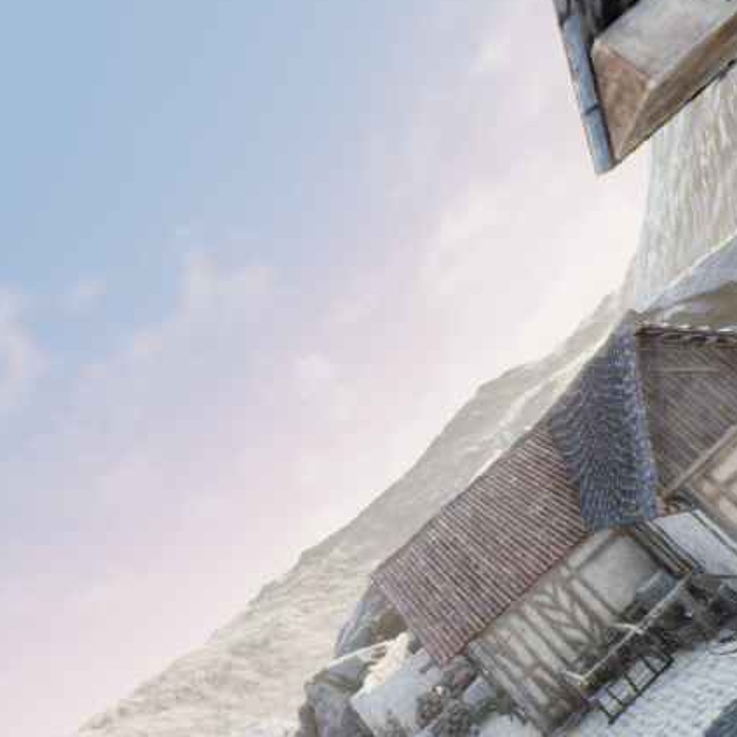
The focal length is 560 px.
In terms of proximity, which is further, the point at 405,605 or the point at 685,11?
the point at 405,605

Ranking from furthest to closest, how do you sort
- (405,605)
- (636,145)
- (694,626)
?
1. (405,605)
2. (694,626)
3. (636,145)

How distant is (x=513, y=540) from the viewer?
52.1ft

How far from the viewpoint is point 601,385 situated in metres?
13.6

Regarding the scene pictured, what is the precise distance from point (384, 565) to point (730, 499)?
997cm

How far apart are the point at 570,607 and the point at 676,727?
4369 mm

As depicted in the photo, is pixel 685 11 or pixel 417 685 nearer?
pixel 685 11

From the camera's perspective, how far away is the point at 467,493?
59.9 feet

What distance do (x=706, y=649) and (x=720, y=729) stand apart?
279 centimetres

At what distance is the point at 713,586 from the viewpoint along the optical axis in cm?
1221

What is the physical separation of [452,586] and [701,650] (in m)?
6.07

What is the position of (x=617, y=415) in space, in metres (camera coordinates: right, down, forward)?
(5.44, 1.15, 12.69)

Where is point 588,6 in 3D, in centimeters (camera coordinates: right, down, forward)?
(68, -111, 196)

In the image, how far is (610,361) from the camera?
13114 mm

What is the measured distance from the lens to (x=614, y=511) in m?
13.0

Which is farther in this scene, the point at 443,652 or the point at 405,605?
the point at 405,605

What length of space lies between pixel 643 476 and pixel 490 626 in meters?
5.94

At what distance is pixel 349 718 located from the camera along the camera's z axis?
88.0ft

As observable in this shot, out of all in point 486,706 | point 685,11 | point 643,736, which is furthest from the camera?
point 486,706

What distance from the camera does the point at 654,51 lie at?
1927 millimetres

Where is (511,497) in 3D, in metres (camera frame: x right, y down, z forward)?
(4.34, 4.08, 17.13)

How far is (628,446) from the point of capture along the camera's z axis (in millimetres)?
12224

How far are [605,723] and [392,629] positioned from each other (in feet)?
78.4
